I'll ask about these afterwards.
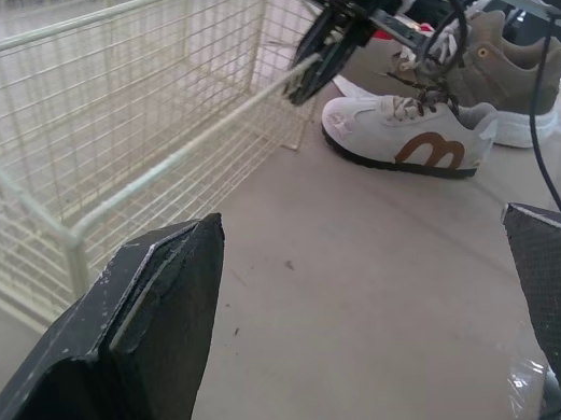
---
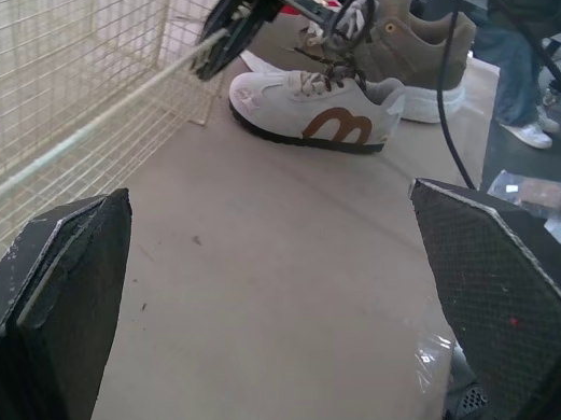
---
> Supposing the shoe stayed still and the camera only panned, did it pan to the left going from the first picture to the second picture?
No
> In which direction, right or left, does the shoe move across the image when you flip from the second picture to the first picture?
Right
